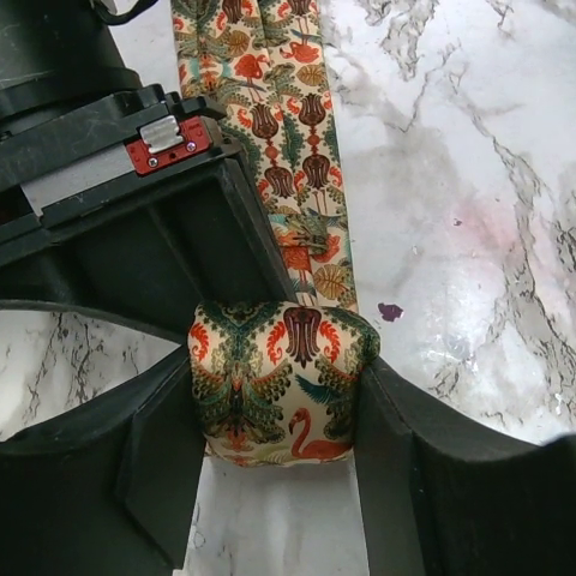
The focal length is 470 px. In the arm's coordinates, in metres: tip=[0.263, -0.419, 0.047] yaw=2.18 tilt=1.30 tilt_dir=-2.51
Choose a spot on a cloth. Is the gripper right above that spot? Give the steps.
Cloth: pixel (277, 366)
Spot straight below the gripper: (275, 352)
Gap right in the picture ≈ 0.006 m
Gap up in the picture ≈ -0.015 m
Picture right, in the arm's axes = (cos(yaw), sin(yaw)) = (cos(2.18), sin(2.18)) = (-0.572, 0.820)
Picture up, in the arm's axes = (-sin(yaw), cos(yaw)) = (-0.820, -0.572)
Move = gap right × picture right + gap up × picture up = 0.006 × (-0.572, 0.820) + (-0.015) × (-0.820, -0.572) = (0.009, 0.013) m
Goal = tip + move = (0.263, -0.419) + (0.009, 0.013) = (0.272, -0.406) m
Distance to move = √(0.009² + 0.013²) = 0.016 m
Lined up (within 0.02 m)? 0.016 < 0.02, so yes
